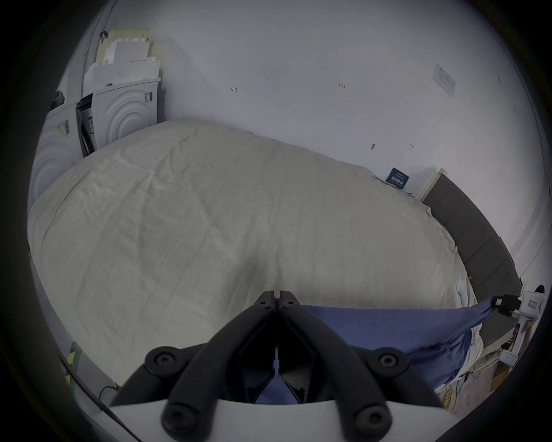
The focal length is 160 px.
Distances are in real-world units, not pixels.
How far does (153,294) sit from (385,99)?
131.9 centimetres

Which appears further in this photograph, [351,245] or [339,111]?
[339,111]

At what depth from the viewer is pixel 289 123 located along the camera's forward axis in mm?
915

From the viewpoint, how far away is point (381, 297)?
0.303m

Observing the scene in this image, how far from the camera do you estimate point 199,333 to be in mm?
186

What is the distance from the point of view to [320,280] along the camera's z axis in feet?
1.002

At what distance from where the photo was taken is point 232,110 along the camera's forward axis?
2.968 feet

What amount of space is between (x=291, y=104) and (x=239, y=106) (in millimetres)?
347

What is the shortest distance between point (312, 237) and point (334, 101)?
89.3 cm

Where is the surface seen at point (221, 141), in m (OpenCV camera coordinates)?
(-0.259, -0.381, 0.685)

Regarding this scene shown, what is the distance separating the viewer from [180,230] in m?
0.300

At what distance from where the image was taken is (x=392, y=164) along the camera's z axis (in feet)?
3.033

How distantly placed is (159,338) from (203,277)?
5.12 inches

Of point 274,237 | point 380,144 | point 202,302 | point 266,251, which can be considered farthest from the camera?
point 380,144

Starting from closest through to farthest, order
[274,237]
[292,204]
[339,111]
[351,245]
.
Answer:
[274,237] → [351,245] → [292,204] → [339,111]

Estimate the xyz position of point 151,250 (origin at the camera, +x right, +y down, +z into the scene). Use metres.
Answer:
(-0.238, 0.055, 0.250)

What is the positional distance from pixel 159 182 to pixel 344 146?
3.386 feet

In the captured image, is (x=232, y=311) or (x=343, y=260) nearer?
(x=232, y=311)

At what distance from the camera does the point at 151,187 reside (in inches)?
14.03

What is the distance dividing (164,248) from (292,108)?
0.999m

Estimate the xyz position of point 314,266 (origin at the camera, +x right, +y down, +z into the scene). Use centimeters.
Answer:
(8.0, 9.3, 32.7)

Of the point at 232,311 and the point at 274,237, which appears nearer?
the point at 232,311

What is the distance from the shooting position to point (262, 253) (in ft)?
1.037
